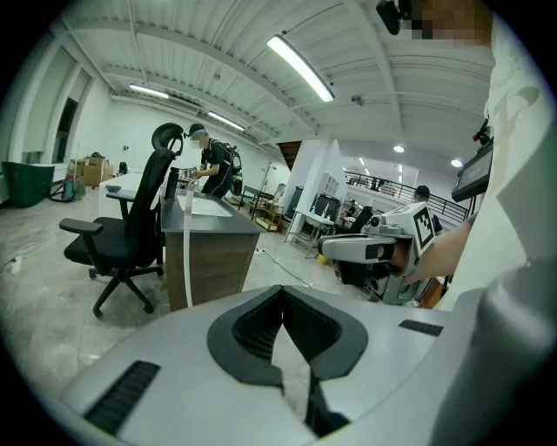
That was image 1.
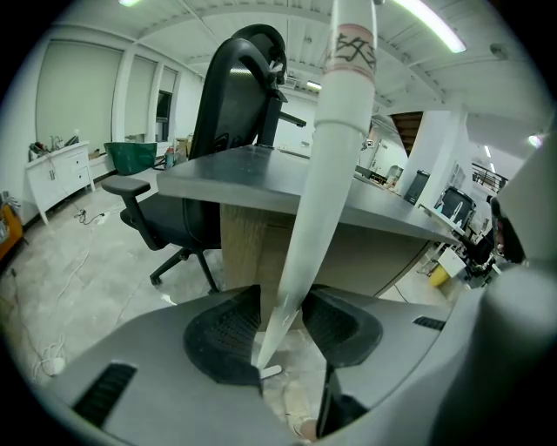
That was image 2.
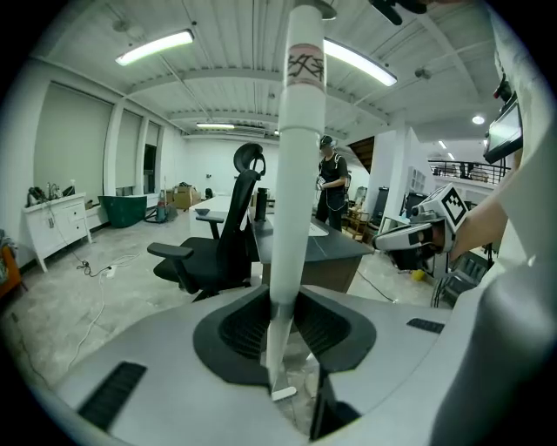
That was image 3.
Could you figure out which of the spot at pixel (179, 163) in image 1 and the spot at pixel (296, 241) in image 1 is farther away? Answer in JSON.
{"estimate": "spot at pixel (179, 163) in image 1"}
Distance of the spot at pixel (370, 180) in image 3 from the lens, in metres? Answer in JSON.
{"estimate_m": 2.80}
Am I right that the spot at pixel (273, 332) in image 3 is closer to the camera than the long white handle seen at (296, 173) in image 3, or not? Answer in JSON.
{"estimate": false}
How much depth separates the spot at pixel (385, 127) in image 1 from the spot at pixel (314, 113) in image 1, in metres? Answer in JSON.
{"estimate_m": 0.61}
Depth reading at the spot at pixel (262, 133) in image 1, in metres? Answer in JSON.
{"estimate_m": 4.14}
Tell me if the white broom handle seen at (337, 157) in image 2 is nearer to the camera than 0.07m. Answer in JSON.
{"estimate": true}
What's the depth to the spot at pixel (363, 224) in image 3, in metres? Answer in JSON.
{"estimate_m": 2.74}
